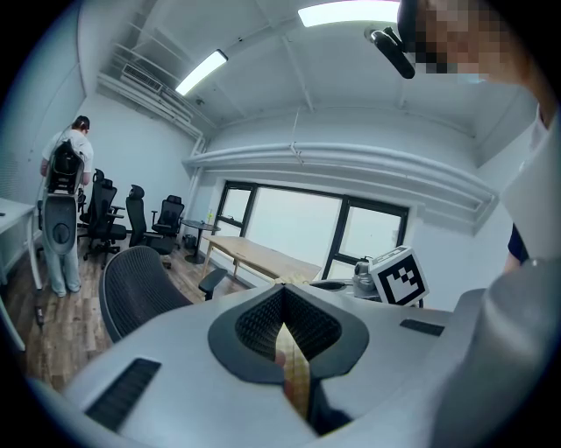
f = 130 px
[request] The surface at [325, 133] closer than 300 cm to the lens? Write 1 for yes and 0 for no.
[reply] 1
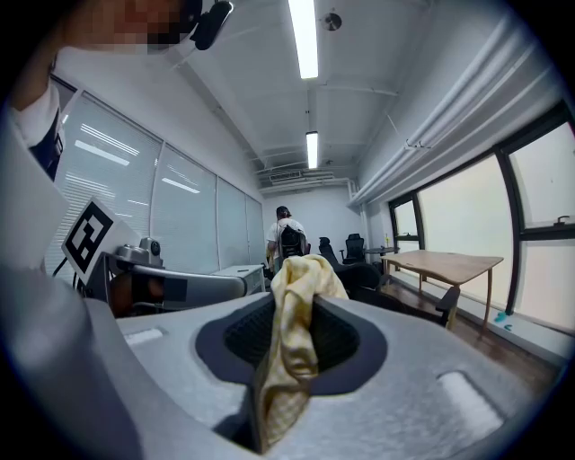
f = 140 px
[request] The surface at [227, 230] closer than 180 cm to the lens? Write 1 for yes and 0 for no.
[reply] 0
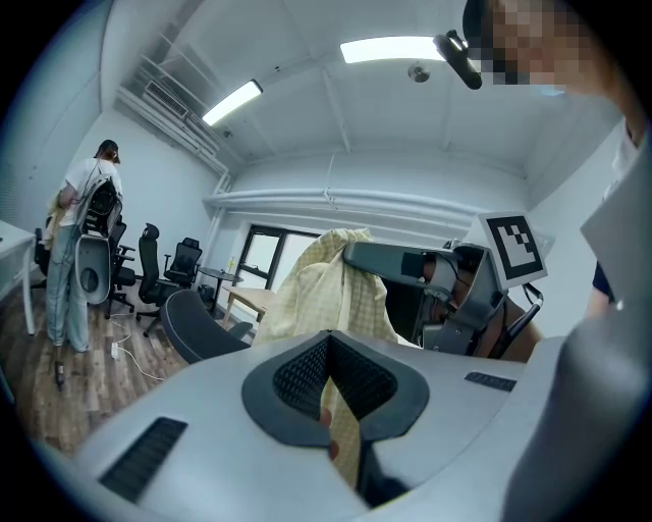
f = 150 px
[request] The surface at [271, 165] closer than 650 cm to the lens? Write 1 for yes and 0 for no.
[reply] 1
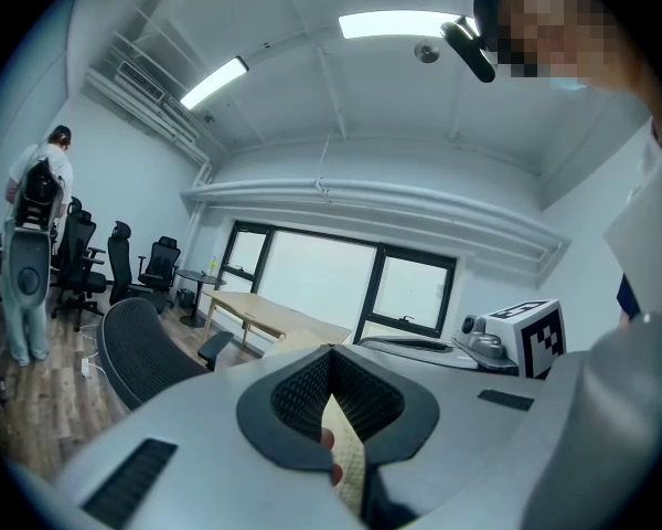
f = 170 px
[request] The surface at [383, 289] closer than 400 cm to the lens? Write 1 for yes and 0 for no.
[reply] 1
